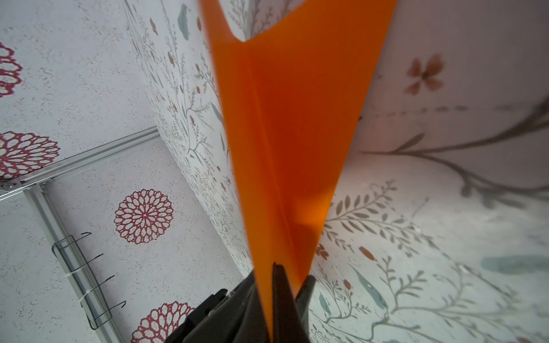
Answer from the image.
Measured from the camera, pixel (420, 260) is 89 millimeters away.
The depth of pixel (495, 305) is 72 millimeters.
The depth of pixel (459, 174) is 62 millimeters.
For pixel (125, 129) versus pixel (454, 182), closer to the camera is pixel (454, 182).
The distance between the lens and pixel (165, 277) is 625 millimeters.
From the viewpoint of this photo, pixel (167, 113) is 401 millimeters away.
